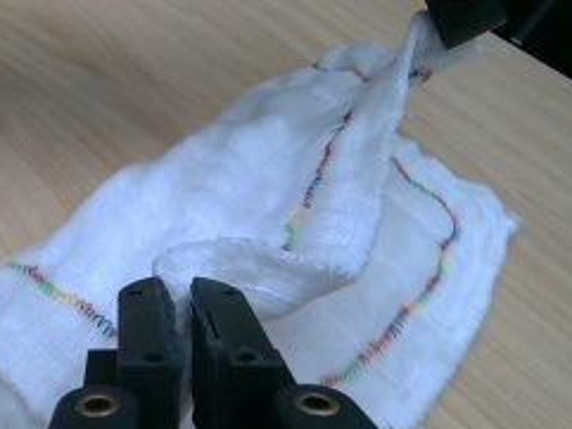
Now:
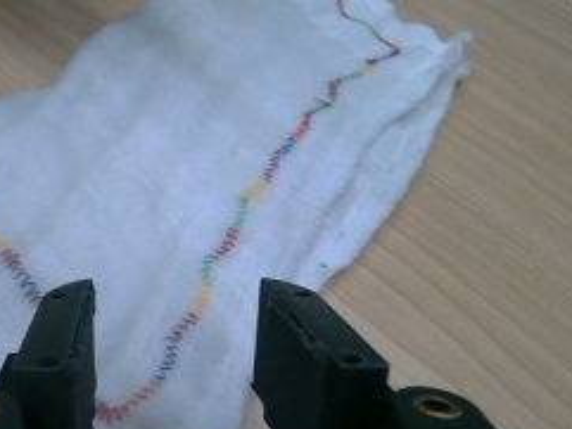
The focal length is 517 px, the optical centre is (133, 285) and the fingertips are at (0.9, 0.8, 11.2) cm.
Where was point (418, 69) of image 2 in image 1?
[474, 226]
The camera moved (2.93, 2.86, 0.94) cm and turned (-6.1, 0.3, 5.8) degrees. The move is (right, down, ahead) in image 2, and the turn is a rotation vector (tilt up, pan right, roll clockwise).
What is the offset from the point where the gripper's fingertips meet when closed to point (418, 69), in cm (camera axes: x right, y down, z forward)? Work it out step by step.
In image 1: (474, 226)
Lens distortion: small
With the camera's turn undone = (474, 226) rotated by (6.1, -0.3, -5.8) degrees = (467, 135)
Disparity in y = 135 - 69 = 66 px
Pixels from centre = 135 - 285 = -150 px
Depth = (focal length · move down - pixels from centre · move ahead) / disparity = (517 · 2.86 - (-150) · 0.94) / 66 = (1478.62 - (-141)) / 66 = 1619.62 / 66 = 24.5 cm
Right of the camera ≈ 13.7 cm
Down from the camera ≈ -10.4 cm
From the fingertips = (right, down, depth) - fingertips = (13.7, -10.4, 24.5) - (0.9, 0.8, 11.2) = (12.8, -11.2, 13.3) cm
Between the fingers? no
